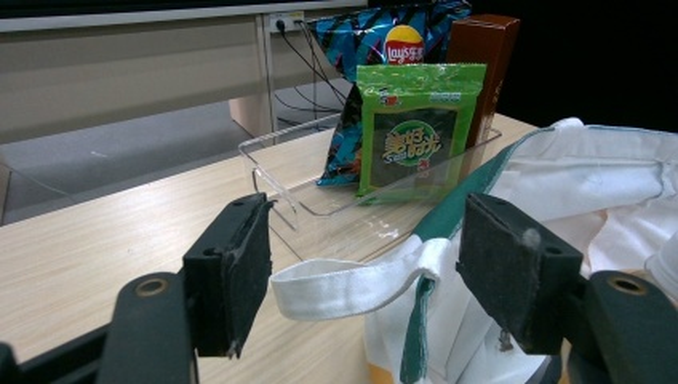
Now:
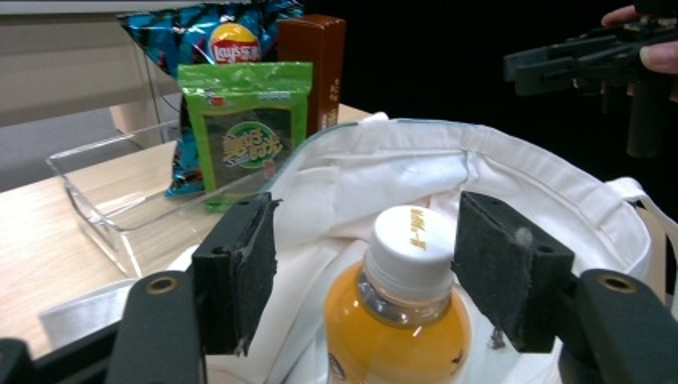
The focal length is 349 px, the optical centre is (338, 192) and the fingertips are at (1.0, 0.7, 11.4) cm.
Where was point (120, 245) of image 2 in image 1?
[308, 228]
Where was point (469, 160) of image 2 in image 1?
[664, 174]
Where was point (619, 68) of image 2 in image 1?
out of view
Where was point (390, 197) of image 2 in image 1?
[567, 207]
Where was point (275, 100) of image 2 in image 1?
[445, 100]
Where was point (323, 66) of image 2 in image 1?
[496, 67]
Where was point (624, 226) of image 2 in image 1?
out of view
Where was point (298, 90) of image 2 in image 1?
[469, 91]
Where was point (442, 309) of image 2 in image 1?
out of view
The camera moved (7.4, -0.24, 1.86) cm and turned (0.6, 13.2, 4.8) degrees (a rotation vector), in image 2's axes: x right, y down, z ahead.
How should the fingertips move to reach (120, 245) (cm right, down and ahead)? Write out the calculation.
Same point in image 1: (308, 228)
Lens distortion: small
Corrected for the turn = (308, 228) rotated by (-0.6, -13.2, -4.8) degrees = (227, 239)
Shift in x = 227 − 120 = 107 px
Pixels from centre = 227 − 338 = -111 px
Depth = (focal length × move right − pixels from centre × move ahead) ÷ shift = (349 × 7.4 − (-111) × 1.86) ÷ 107 = (2582.6 − (-206.46)) ÷ 107 = 2789.06 ÷ 107 = 26.1 cm
Right of the camera ≈ -16.5 cm
Down from the camera ≈ 4.0 cm
From the fingertips = (right, down, depth) − fingertips = (-16.5, 4.0, 26.1) − (1.0, 0.7, 11.4) = (-17.5, 3.3, 14.7) cm
Between the fingers? no
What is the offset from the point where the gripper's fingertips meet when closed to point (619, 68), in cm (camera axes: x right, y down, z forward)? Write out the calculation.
Same point in image 1: out of view, so can't triangulate
Depth by eye ≈ 25.0 cm
Right of the camera ≈ 20.4 cm
Down from the camera ≈ -9.0 cm
From the fingertips = (right, down, depth) − fingertips = (20.4, -9.0, 25.0) − (1.0, 0.7, 11.4) = (19.4, -9.7, 13.6) cm
Between the fingers? no
